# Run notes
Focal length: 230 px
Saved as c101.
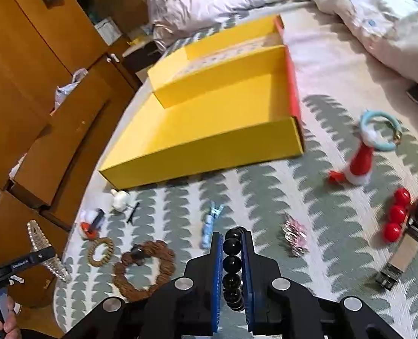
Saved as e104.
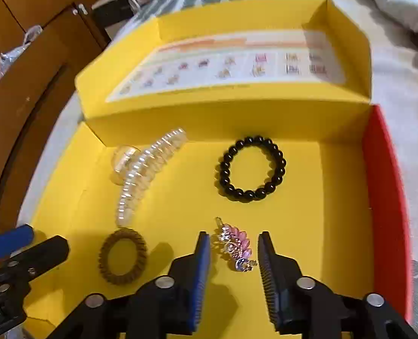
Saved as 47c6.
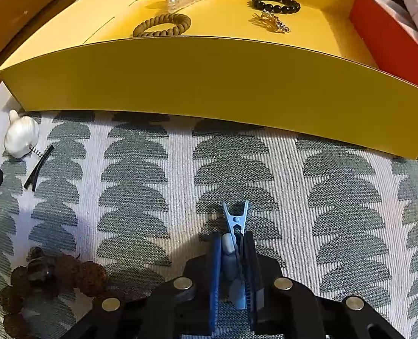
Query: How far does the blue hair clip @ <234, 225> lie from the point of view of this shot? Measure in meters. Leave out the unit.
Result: 0.12
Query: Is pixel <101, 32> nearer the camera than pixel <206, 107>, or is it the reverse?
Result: pixel <206, 107>
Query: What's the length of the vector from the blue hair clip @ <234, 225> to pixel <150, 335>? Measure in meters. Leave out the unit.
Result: 0.07
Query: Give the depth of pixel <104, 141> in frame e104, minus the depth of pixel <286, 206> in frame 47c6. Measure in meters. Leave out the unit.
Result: 0.17
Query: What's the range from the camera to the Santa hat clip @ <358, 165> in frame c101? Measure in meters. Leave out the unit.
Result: 0.19
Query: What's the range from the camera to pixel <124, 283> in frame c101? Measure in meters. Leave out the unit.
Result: 0.27
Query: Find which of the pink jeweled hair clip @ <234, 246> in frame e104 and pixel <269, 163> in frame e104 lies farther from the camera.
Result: pixel <269, 163> in frame e104
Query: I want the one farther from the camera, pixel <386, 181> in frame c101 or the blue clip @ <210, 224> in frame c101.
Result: blue clip @ <210, 224> in frame c101
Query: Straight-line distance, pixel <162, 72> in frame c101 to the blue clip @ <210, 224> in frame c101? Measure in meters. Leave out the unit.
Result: 0.46
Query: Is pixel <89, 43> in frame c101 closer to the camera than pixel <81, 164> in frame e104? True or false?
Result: False.
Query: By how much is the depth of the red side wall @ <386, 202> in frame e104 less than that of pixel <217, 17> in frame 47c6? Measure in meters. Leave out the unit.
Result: 0.08
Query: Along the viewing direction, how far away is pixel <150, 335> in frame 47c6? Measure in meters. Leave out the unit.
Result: 0.05
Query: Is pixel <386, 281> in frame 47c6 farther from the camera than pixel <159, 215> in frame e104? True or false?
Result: False.
